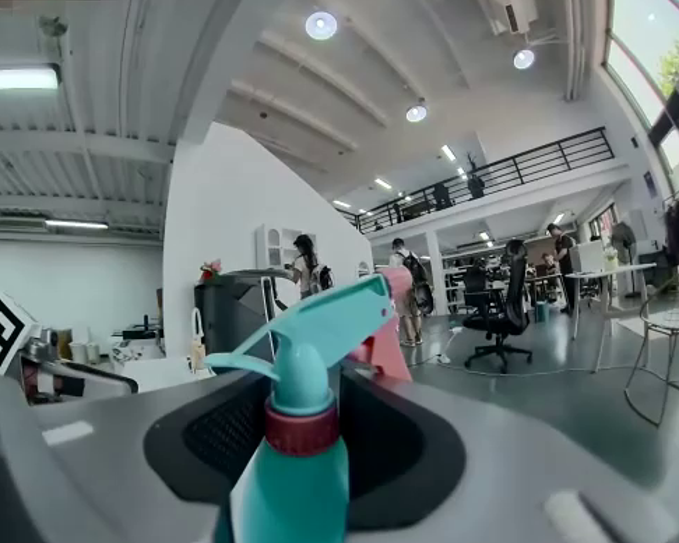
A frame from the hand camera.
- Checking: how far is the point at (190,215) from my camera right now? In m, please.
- Approximately 1.420 m.
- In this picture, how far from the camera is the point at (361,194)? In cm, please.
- Roughly 792.5 cm from the viewpoint.
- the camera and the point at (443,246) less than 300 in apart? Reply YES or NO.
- YES
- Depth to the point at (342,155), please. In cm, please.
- About 669.1 cm.
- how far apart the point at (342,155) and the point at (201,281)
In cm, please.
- About 686.8 cm apart.
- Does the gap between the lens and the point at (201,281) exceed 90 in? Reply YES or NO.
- NO
